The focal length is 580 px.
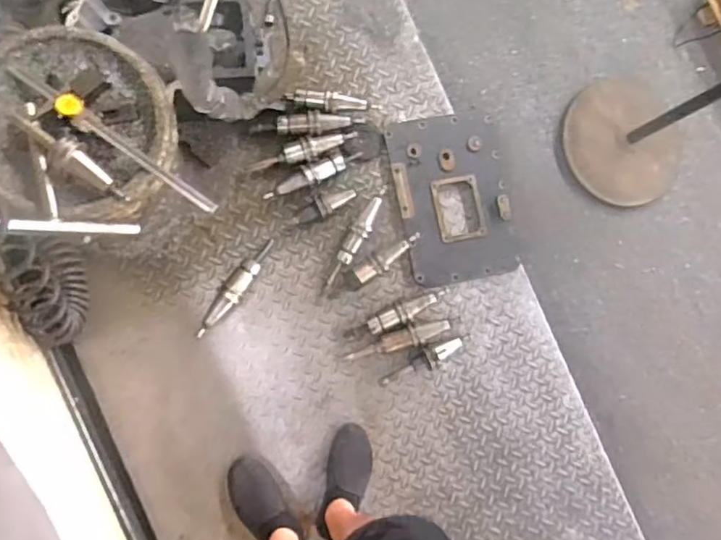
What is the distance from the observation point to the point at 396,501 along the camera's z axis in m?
1.233

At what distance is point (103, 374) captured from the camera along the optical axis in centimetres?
117.6

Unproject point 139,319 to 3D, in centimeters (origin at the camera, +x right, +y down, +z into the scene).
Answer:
(-45.7, 10.3, 119.5)

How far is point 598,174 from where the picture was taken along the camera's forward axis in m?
1.627

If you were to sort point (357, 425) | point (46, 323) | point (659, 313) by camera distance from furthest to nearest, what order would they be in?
1. point (659, 313)
2. point (357, 425)
3. point (46, 323)

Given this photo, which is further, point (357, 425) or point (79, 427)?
point (357, 425)

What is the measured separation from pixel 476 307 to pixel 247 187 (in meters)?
0.570

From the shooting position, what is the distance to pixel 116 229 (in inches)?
35.40

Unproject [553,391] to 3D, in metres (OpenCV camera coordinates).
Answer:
(0.434, 0.272, 1.293)

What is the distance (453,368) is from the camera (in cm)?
126.9

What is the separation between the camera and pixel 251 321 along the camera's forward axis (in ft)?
4.011

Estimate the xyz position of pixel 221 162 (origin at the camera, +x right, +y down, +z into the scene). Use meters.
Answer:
(-0.299, -0.231, 1.246)

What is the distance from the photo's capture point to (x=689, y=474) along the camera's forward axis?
1619mm

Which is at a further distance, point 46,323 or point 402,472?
point 402,472

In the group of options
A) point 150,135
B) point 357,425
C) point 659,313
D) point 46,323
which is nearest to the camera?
point 150,135

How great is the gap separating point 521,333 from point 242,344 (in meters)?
0.617

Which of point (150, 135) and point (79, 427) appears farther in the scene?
point (79, 427)

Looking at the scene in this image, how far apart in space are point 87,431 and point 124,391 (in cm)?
10.4

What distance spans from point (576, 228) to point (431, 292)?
59.8cm

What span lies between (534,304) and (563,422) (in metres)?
0.271

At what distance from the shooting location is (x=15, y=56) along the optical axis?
890 mm

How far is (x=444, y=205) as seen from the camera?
1.296 m

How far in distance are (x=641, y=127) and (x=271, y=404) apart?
1.248 metres
